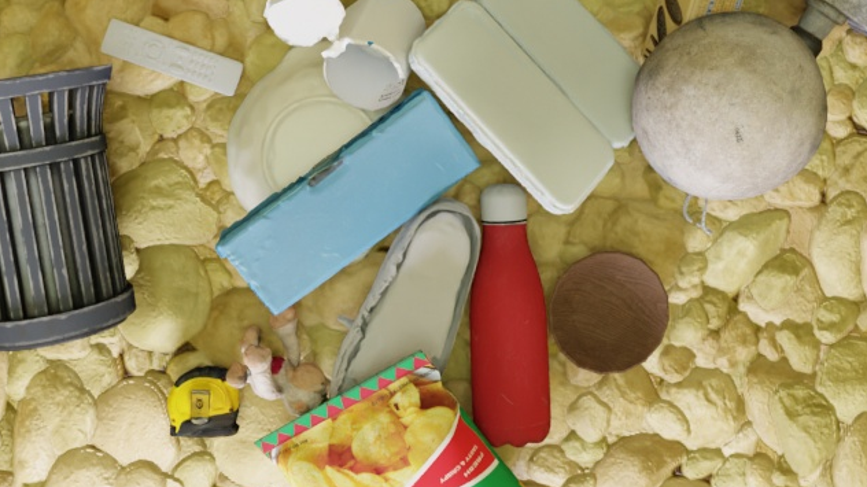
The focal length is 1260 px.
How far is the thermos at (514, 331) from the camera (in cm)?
117.2
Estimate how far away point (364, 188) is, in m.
1.099
